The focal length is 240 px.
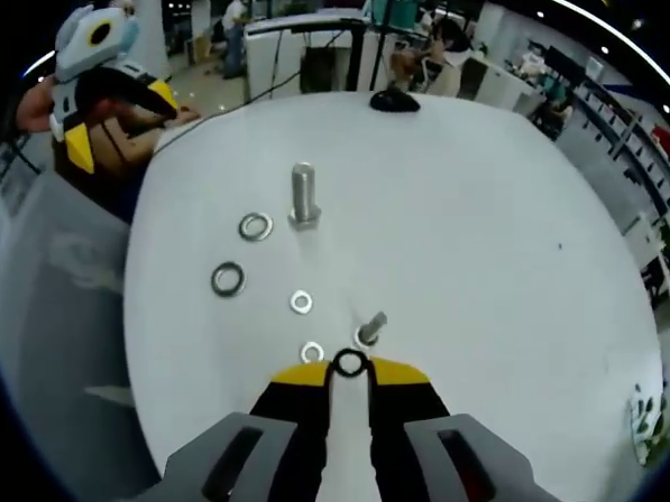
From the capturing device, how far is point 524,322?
0.195m

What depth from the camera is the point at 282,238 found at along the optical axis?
23.1 cm

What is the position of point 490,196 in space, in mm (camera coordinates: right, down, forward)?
(232, -83, 295)

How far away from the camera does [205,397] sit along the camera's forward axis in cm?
14.7

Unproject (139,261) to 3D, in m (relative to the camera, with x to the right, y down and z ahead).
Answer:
(-0.224, 0.010, 0.205)

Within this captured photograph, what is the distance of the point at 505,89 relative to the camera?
1.719m

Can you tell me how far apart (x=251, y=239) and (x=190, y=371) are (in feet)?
0.461

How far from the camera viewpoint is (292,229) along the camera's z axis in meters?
0.237

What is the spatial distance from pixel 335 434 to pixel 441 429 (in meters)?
0.132

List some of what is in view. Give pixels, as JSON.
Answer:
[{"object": "small washer", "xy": [350, 354]}]

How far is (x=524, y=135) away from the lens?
492mm

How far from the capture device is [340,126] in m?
0.353

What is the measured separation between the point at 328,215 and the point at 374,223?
0.161 ft

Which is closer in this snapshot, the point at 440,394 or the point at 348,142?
the point at 440,394

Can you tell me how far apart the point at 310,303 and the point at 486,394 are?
0.616ft

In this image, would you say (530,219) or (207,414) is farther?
(530,219)

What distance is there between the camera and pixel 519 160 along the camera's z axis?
381 mm

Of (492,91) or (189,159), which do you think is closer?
(189,159)
